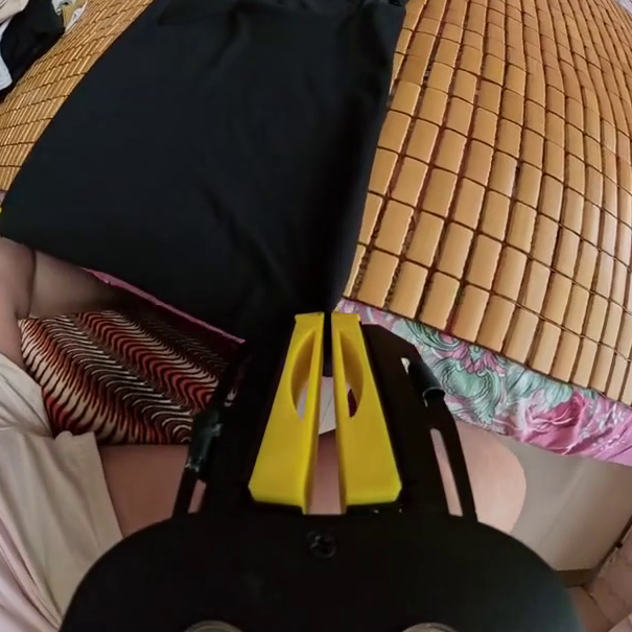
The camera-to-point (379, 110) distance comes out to 197mm.
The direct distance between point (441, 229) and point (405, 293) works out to 55mm.
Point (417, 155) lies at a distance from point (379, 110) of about 49mm.
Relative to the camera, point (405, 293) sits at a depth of 201mm.
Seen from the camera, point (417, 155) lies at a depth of 199mm.
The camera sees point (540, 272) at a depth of 187mm.
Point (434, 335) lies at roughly 201mm from the camera.
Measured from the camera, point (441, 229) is 197mm away.
